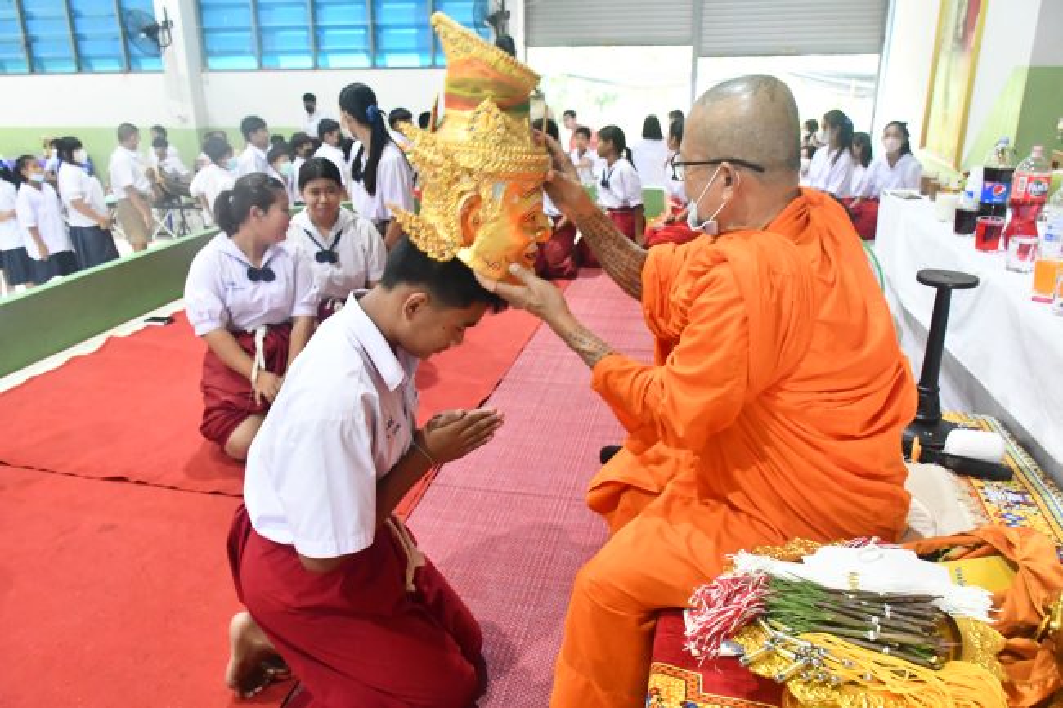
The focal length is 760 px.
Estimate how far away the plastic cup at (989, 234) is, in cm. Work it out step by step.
Edges: (989, 216), (989, 252)
Real size ≈ 14.8 cm
Size in the image = 252 - 216 = 36 px
Depth = focal length * real size / size in the image = 760 * 14.8 / 36 = 312.4 cm
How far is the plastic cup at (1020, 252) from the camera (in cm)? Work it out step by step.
Edges: (1022, 235), (1022, 273)
Real size ≈ 13.8 cm
Size in the image = 273 - 235 = 38 px
Depth = focal length * real size / size in the image = 760 * 13.8 / 38 = 276.0 cm
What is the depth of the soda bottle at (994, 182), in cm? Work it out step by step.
Edges: (1001, 138), (993, 216)
Real size ≈ 32.5 cm
Size in the image = sqrt((1001 - 993)^2 + (216 - 138)^2) = 78 px
Depth = focal length * real size / size in the image = 760 * 32.5 / 78 = 316.7 cm
